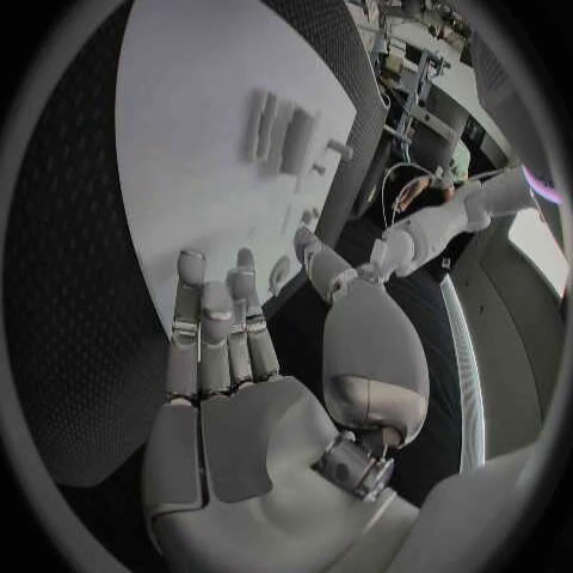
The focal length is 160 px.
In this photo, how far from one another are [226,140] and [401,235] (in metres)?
0.41

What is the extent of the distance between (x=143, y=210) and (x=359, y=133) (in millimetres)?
481

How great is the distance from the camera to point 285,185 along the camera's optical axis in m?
0.21

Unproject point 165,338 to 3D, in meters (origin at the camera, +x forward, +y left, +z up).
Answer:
(0.177, 0.156, -0.058)

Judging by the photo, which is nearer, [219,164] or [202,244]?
[219,164]

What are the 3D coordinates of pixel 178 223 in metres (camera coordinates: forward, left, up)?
(0.118, 0.089, 0.042)

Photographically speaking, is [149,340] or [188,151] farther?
[149,340]

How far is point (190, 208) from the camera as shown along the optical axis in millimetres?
120

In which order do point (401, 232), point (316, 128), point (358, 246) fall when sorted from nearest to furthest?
1. point (316, 128)
2. point (401, 232)
3. point (358, 246)

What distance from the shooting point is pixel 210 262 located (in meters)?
0.17

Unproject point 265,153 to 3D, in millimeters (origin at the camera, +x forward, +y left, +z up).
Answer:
(139, 16, 105)

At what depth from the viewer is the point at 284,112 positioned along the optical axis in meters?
0.14

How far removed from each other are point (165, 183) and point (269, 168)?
0.388ft

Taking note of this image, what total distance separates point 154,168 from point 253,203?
11.9cm

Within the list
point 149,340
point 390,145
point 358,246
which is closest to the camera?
point 149,340

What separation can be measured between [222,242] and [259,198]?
0.06 meters

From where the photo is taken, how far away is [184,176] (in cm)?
10.1

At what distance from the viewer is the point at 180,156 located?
9.0cm

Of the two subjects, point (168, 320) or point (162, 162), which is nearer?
point (162, 162)

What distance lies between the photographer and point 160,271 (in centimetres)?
12.3

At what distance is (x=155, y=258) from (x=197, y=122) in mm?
95

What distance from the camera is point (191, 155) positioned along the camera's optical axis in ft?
0.32

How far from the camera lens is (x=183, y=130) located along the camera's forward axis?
0.08m
